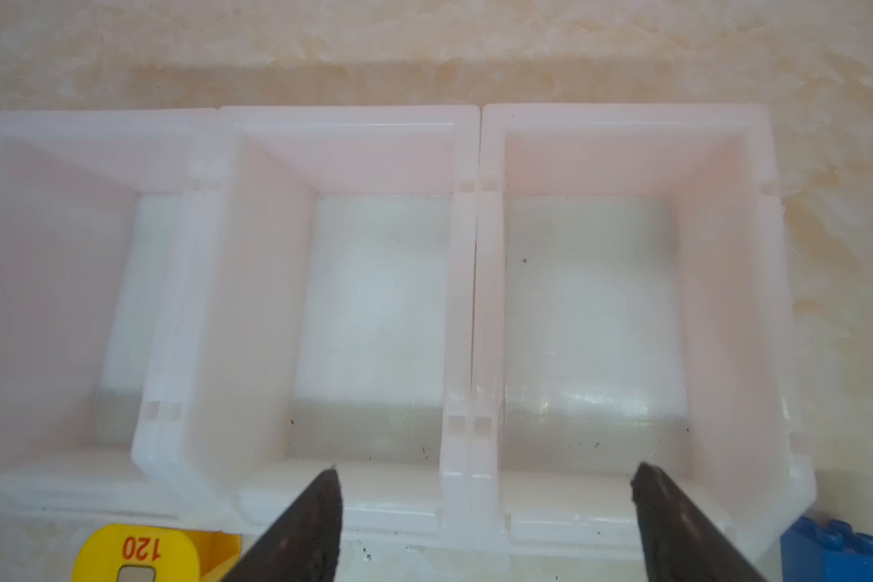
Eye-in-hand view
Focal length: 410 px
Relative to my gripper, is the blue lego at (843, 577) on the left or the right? right
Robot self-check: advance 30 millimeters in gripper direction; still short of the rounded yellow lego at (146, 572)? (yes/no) Yes
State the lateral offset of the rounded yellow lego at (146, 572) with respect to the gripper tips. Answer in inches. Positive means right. -6.3
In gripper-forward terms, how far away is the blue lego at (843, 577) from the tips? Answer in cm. 3.5
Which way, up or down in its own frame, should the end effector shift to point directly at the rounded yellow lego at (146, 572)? down
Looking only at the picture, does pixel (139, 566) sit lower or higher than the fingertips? Lower
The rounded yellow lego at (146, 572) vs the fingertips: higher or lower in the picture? Lower
